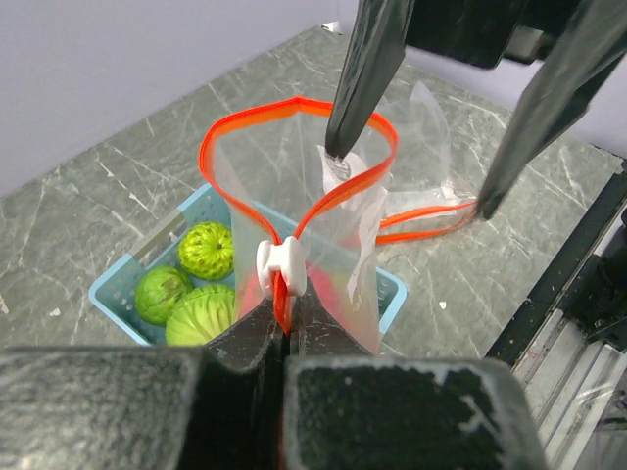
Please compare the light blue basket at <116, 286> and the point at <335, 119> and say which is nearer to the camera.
That's the point at <335, 119>.

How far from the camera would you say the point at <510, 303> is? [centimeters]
48.4 cm or so.

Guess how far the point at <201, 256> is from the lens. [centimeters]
It's 45.9 cm away.

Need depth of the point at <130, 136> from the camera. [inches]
Maybe 27.6 in.

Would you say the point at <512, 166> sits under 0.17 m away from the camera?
yes

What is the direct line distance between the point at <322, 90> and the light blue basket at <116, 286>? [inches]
Around 21.1 in, point to point.

